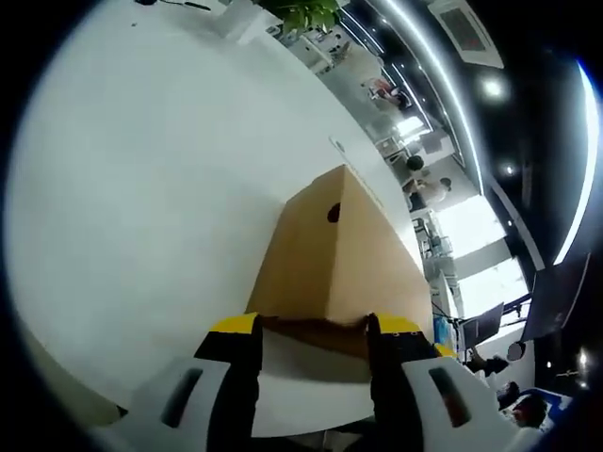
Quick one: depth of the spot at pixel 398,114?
Around 2.077 m.
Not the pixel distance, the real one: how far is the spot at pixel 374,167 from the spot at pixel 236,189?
Around 0.684 m.
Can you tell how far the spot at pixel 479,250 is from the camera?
Around 3.236 m.
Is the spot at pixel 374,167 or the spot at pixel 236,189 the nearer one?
The spot at pixel 236,189.
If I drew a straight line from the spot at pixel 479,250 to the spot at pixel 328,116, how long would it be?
Around 4.580 m.
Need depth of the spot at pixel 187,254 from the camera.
Around 0.135 m.
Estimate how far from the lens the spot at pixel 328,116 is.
Around 0.573 m.
